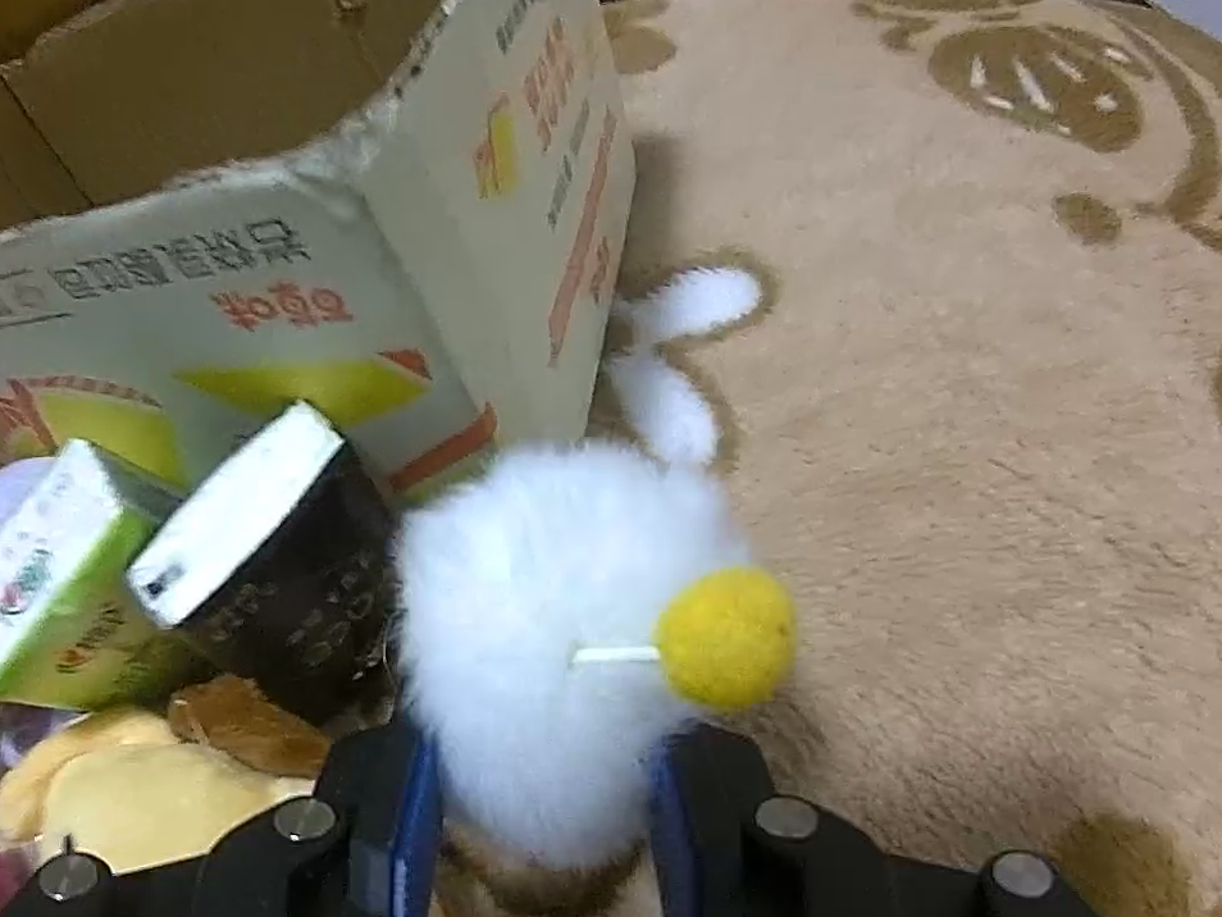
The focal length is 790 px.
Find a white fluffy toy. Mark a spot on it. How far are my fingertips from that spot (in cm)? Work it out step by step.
Where the fingertips would meet: pixel (549, 684), depth ≈ 12.9 cm
White fluffy toy: pixel (586, 602), depth ≈ 9.2 cm
Forward = object depth - fingertip depth = 9.2 - 12.9 = -3.7 cm
Right of the fingertips ≈ 0.4 cm
Down from the fingertips ≈ -2.1 cm
Distance = √(forward² + right² + down²) = √((-3.7)² + 0.4² + (-2.1)²) = 4.3 cm
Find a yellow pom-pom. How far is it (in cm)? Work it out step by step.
Pixel: (728, 632)
Edges: (661, 662), (793, 618)
Span in the image = √((793 - 661)² + (662 - 618)²) = 139 px
Actual span ≈ 1.5 cm
Depth = focal length · actual span / span in the image = 790 · 1.5 / 139 = 8.5 cm
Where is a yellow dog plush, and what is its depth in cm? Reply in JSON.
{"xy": [131, 793], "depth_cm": 12.4}
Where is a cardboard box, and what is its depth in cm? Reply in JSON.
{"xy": [329, 163], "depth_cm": 9.5}
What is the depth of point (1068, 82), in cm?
22.9
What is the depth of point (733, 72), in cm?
26.8
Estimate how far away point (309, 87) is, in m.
0.24
